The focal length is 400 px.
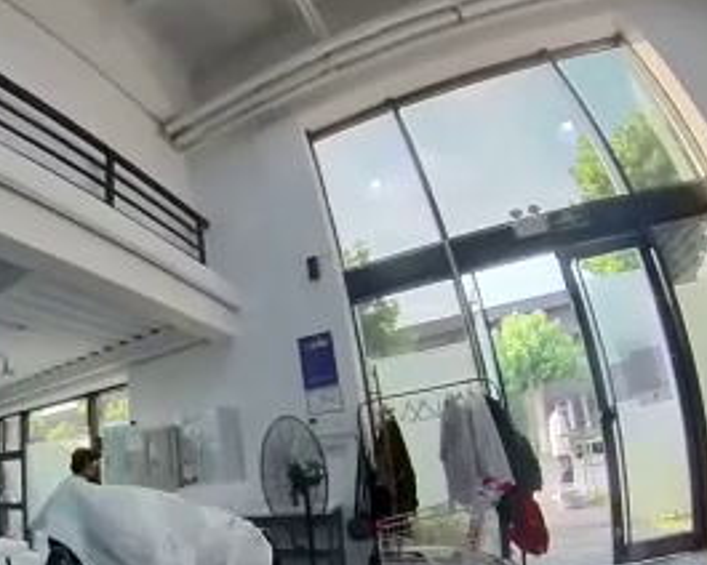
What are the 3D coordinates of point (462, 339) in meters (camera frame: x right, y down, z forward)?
(0.892, 0.436, 3.450)

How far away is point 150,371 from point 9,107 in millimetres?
2758

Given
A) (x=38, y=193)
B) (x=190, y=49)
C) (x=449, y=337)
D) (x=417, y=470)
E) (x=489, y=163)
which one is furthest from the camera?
(x=190, y=49)

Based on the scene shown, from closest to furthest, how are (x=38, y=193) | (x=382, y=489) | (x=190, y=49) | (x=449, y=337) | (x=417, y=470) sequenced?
(x=38, y=193)
(x=382, y=489)
(x=417, y=470)
(x=449, y=337)
(x=190, y=49)

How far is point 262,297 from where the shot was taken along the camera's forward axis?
368.3cm

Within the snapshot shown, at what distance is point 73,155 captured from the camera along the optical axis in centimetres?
254.1

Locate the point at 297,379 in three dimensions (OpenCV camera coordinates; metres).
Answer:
(-0.439, 0.798, 3.328)

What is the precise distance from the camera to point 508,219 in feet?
12.187

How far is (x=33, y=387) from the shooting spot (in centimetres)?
391.0

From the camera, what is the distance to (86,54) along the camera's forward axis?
123.32 inches

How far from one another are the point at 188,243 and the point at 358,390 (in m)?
2.098

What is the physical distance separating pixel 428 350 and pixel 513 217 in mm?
1352

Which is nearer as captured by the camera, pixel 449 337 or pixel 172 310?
pixel 172 310

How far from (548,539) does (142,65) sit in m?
5.518

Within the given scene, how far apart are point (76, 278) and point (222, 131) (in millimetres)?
2802

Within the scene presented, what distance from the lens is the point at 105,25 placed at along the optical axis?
11.225ft

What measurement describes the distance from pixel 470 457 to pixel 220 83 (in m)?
4.539

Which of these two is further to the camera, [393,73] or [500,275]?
[393,73]

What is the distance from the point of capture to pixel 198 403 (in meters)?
3.434

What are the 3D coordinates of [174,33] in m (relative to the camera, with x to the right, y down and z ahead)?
(-1.739, -2.950, 4.184)

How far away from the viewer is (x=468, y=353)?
3404 mm

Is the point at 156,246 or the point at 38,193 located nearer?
the point at 38,193

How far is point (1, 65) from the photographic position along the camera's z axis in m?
2.145
